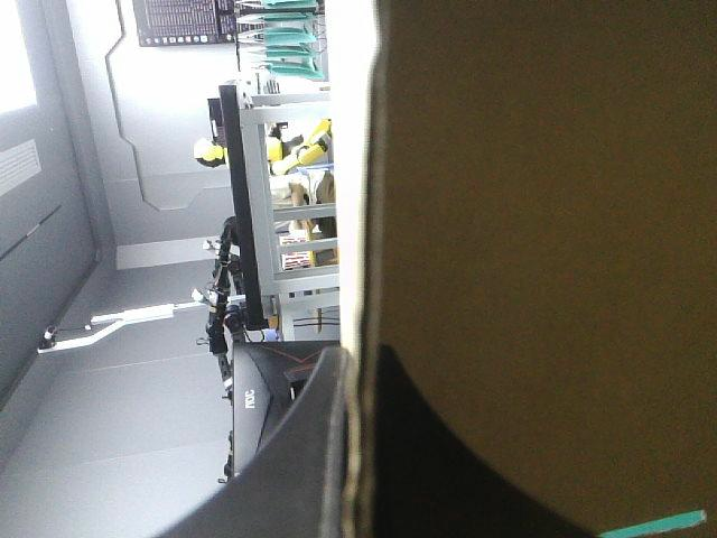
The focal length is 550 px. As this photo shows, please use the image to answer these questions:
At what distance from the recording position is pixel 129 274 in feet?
16.772

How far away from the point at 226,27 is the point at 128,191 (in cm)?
168.4

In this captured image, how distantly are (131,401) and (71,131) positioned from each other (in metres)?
2.444

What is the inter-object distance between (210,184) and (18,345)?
193.8 cm

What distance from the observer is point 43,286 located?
4.292 m

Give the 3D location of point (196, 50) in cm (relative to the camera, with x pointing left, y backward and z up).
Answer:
(130.5, -462.5, 158.1)

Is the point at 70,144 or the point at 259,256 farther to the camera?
the point at 70,144

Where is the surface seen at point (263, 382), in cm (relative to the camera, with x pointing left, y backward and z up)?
(26.5, -162.9, -41.6)

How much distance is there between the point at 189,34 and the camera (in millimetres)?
4558

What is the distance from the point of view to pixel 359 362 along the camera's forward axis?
106mm

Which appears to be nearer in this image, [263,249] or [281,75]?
[263,249]

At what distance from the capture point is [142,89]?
4.674 meters

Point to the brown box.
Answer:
(539,201)

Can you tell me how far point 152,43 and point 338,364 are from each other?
5.044 meters

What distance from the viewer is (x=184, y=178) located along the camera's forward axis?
4942mm

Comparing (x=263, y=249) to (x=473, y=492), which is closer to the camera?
(x=473, y=492)

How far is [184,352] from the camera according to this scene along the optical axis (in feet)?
12.992

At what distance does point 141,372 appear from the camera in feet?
12.513
